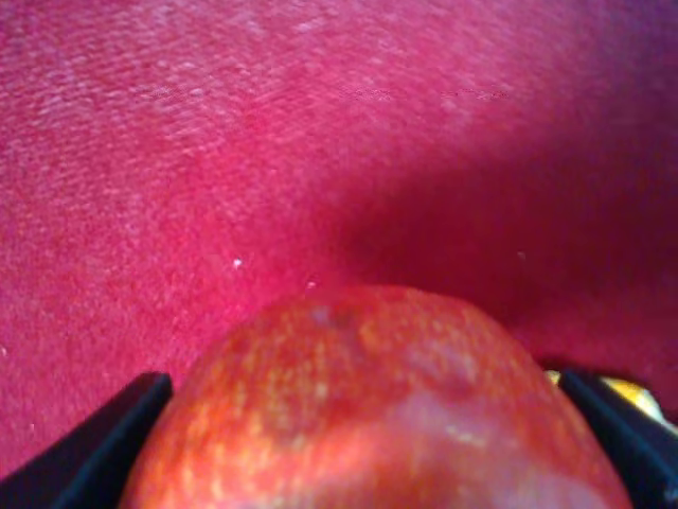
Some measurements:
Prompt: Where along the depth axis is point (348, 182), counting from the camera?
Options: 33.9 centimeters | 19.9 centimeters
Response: 19.9 centimeters

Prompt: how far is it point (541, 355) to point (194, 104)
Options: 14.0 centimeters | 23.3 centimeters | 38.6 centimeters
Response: 14.0 centimeters

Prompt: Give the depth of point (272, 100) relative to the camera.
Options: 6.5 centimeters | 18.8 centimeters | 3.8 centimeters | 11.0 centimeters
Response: 18.8 centimeters

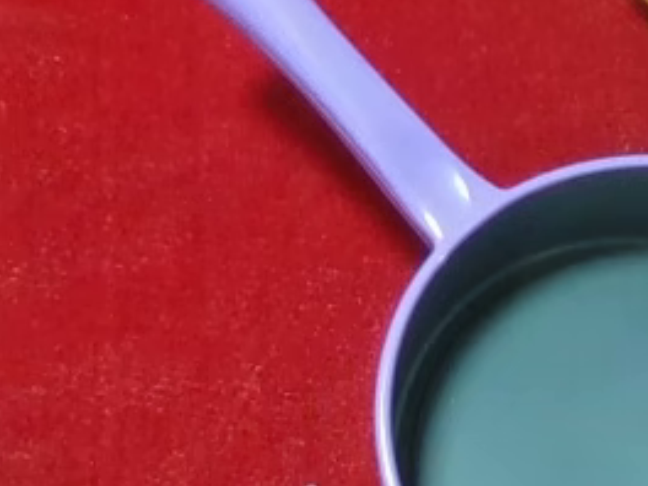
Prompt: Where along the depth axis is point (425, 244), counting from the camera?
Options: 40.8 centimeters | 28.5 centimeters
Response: 40.8 centimeters

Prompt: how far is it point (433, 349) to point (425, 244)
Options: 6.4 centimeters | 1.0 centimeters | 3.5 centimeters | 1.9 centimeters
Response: 3.5 centimeters

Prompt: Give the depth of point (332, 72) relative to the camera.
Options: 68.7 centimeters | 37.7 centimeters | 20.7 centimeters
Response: 37.7 centimeters

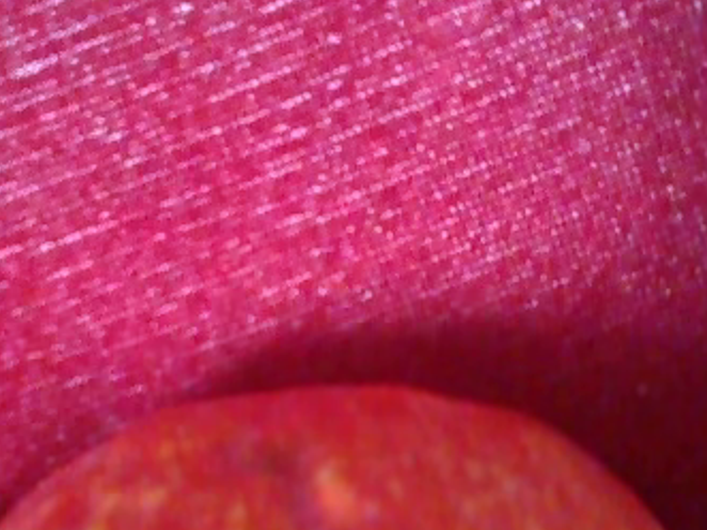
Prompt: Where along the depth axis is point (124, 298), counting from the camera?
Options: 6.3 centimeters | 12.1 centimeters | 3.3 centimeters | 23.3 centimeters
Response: 12.1 centimeters

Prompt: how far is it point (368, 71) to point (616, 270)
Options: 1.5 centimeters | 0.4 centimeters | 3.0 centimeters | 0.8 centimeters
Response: 3.0 centimeters

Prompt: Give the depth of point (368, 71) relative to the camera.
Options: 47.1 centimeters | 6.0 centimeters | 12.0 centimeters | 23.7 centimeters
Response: 12.0 centimeters

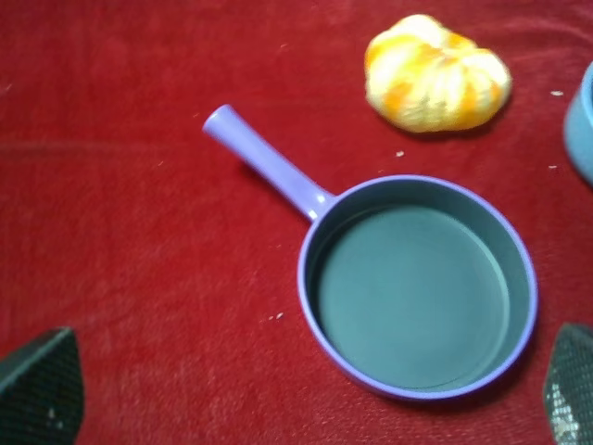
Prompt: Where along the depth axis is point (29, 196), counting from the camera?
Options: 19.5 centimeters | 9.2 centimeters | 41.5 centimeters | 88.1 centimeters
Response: 41.5 centimeters

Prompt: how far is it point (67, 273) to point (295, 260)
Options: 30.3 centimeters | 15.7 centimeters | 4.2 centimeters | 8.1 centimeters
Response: 15.7 centimeters

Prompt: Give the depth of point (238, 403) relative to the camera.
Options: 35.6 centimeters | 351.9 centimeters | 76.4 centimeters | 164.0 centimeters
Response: 35.6 centimeters

